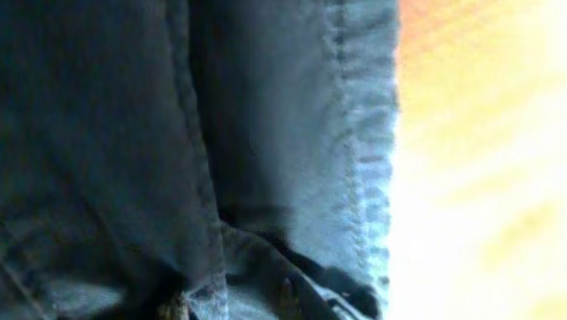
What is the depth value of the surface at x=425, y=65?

9.9 cm

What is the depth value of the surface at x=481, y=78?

10.6 cm

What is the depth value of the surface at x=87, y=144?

8.8 cm

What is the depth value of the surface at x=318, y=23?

9.4 cm

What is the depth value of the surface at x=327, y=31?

9.5 cm

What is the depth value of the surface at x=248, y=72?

9.4 cm

